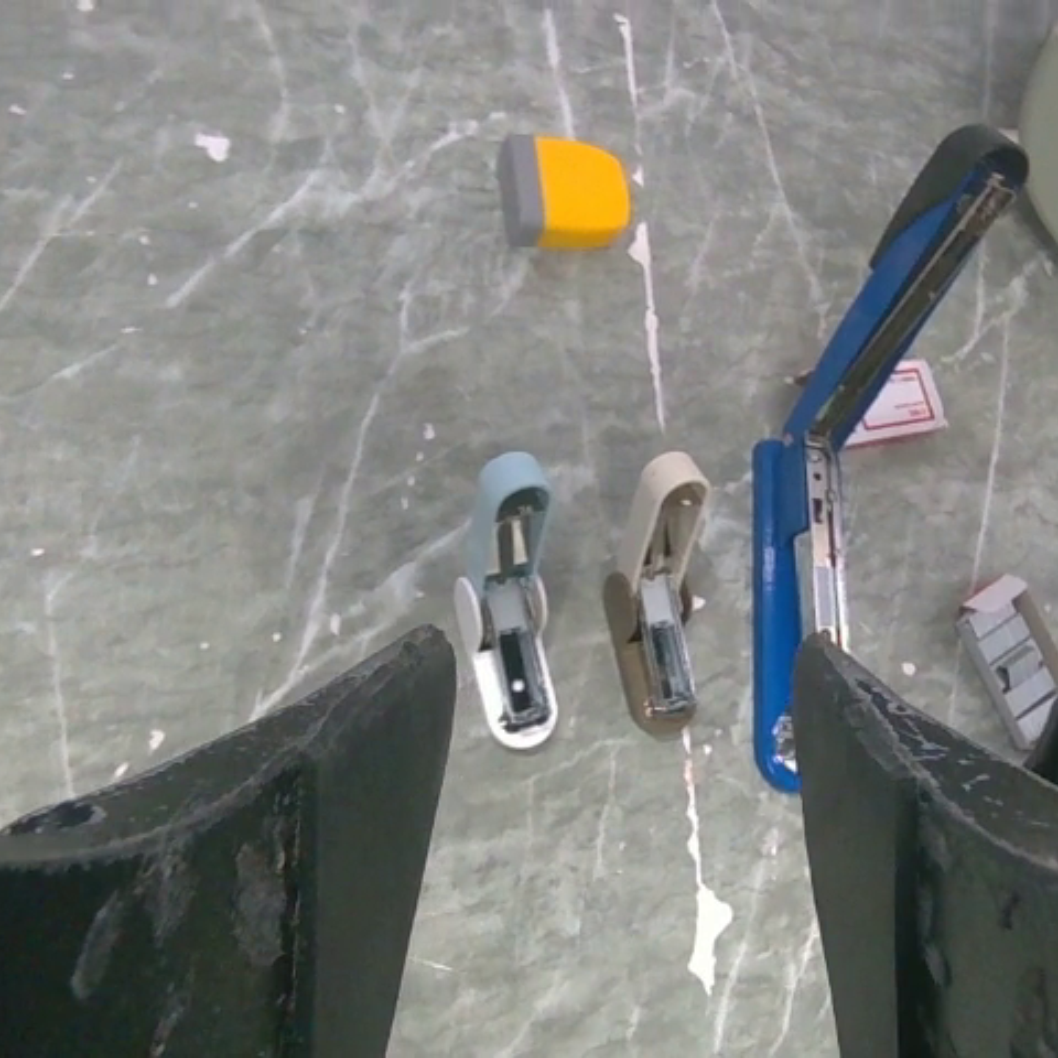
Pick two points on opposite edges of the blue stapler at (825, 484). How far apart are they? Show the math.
Actual size ≈ 22.5 cm
Edge pixels: (754, 678), (958, 128)
Size in the image = √((958 - 754)² + (678 - 128)²) = 587 px
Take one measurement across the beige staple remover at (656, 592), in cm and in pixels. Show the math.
Actual size ≈ 3.4 cm
Edge pixels: (604, 589), (690, 595)
Size in the image = √((690 - 604)² + (595 - 589)²) = 86 px
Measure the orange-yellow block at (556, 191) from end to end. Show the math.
Actual size ≈ 5.4 cm
Edge pixels: (501, 191), (627, 191)
Size in the image = 627 - 501 = 126 px
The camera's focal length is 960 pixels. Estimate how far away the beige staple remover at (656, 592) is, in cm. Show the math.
Distance from the camera = focal length · actual size / size in the image = 960 · 3.4 / 86 = 38.0 cm
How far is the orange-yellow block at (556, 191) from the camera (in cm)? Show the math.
Distance from the camera = focal length · actual size / size in the image = 960 · 5.4 / 126 = 41.1 cm
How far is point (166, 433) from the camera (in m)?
0.330
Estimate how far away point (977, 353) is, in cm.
50.8
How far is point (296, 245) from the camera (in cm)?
36.6
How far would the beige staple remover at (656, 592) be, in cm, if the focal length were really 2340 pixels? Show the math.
Distance from the camera = focal length · actual size / size in the image = 2340 · 3.4 / 86 = 92.5 cm
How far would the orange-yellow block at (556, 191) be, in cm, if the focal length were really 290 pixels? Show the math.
Distance from the camera = focal length · actual size / size in the image = 290 · 5.4 / 126 = 12.4 cm
